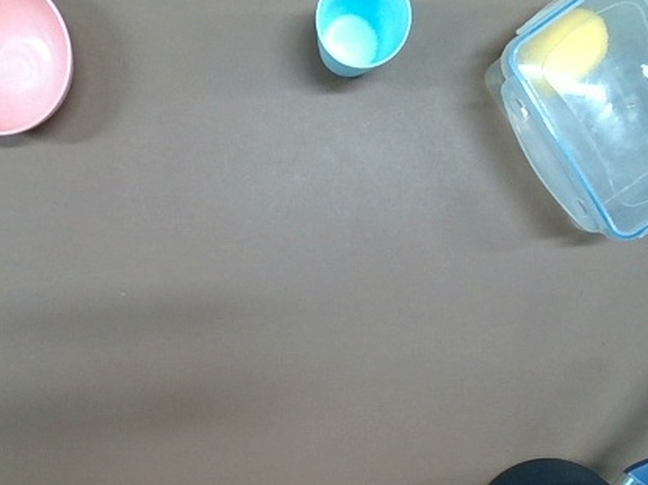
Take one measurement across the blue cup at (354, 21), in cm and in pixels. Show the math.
True size ~ 8.2 cm
Endpoints: (316, 21), (410, 21)
Size in pixels = 410 - 316 = 94 px
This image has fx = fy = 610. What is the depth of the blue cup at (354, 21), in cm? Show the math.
Distance = focal length * true size / size in pixels = 610 * 8.2 / 94 = 53.2 cm
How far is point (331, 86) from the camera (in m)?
0.570
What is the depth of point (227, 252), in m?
0.598
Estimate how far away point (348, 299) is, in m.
0.607
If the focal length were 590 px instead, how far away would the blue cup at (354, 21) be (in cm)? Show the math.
Distance = focal length * true size / size in pixels = 590 * 8.2 / 94 = 51.5 cm
